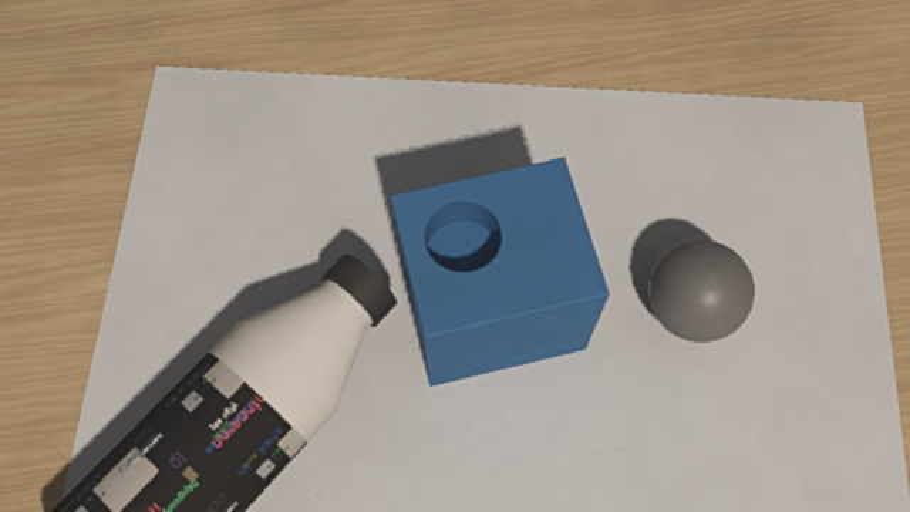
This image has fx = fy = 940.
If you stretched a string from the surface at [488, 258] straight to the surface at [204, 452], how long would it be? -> 12.7 cm
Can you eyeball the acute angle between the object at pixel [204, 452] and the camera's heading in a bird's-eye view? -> 41 deg
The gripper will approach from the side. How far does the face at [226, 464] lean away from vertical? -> 53 deg
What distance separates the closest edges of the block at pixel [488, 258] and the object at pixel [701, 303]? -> 2.8 cm
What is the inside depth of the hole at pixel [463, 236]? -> 1.8 cm
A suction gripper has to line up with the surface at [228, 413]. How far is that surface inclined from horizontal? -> 9 deg
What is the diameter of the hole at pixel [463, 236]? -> 2.9 cm
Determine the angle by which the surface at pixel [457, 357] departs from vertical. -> 0 deg
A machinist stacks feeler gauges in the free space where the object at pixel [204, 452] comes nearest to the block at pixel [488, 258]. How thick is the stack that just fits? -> 0.6 cm
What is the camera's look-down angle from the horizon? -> 68 deg
